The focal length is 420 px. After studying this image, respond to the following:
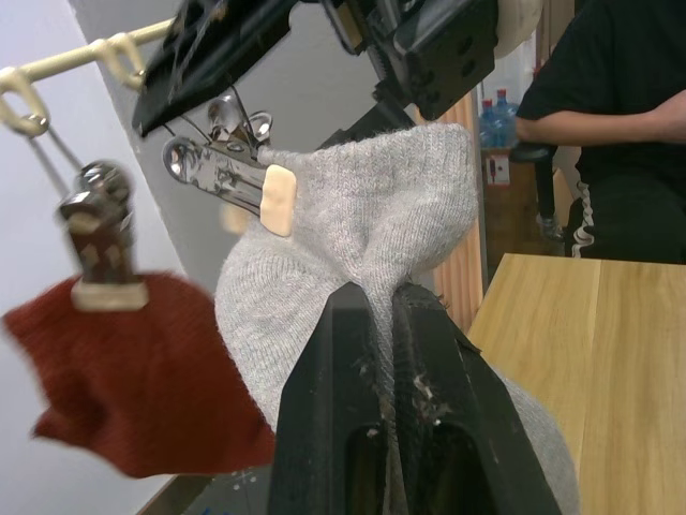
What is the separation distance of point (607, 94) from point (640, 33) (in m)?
0.116

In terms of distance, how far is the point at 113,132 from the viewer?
30.47 inches

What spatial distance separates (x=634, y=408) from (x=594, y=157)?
786mm

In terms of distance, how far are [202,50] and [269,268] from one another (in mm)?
63

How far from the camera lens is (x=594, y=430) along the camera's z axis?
281 millimetres

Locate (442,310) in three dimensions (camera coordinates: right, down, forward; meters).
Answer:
(0.019, 0.009, 0.078)

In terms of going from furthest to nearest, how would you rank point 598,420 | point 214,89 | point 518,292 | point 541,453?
point 518,292 → point 598,420 → point 214,89 → point 541,453

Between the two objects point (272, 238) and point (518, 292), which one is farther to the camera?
point (518, 292)

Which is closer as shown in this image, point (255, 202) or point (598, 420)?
point (255, 202)

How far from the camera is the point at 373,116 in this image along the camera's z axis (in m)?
0.142

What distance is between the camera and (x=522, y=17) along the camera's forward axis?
5.07 inches

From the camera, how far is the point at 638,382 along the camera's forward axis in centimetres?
30.6

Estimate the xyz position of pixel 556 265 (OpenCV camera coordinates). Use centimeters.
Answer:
(23.1, 0.1, 45.1)

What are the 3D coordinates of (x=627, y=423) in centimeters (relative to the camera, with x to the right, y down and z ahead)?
(19.1, 10.5, 28.1)

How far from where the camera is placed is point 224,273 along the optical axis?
12.9 centimetres

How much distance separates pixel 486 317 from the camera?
40.0 centimetres

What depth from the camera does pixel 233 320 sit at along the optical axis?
0.119 m

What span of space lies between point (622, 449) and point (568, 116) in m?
0.778

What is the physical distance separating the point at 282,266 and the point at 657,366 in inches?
12.98

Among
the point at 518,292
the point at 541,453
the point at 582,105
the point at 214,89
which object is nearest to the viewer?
the point at 541,453

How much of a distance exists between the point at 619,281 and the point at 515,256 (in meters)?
0.107

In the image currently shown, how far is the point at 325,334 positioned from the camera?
0.243ft

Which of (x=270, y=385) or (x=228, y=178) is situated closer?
(x=270, y=385)
